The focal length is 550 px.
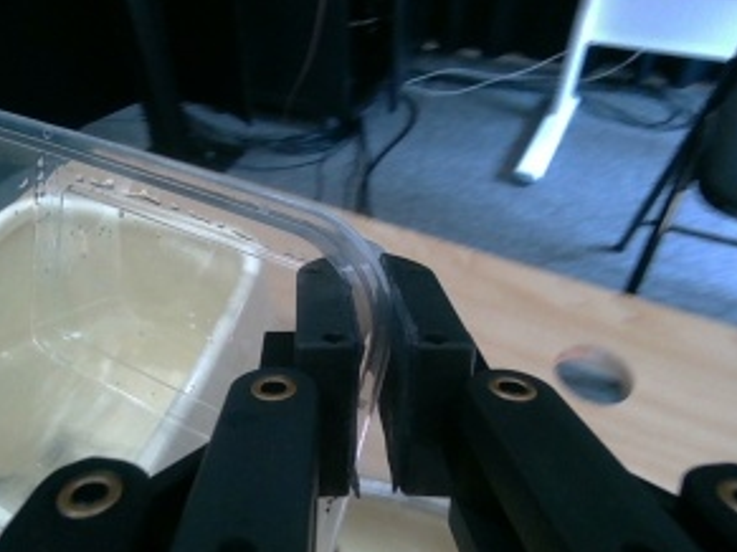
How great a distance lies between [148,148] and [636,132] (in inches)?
56.71

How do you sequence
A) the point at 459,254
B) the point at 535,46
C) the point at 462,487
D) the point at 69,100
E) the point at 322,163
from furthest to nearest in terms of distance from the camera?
the point at 535,46
the point at 322,163
the point at 69,100
the point at 459,254
the point at 462,487

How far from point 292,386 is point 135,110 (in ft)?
6.010

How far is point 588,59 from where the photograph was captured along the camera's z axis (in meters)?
1.839

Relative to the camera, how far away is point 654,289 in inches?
49.66

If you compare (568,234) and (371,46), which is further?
(371,46)

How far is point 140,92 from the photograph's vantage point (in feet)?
4.710

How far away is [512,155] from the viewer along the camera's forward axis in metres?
1.650

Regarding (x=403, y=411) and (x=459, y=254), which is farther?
(x=459, y=254)

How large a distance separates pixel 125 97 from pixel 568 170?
1288 mm

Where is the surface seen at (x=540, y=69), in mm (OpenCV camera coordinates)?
(581, -706, 1955)

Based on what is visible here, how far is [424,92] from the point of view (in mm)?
1919

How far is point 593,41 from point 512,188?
0.472 meters

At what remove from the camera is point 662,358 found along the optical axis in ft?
1.327

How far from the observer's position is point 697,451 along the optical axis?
355mm

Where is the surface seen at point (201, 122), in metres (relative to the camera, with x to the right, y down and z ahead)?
(-0.518, -0.475, 1.658)

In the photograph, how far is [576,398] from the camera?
37.9 centimetres
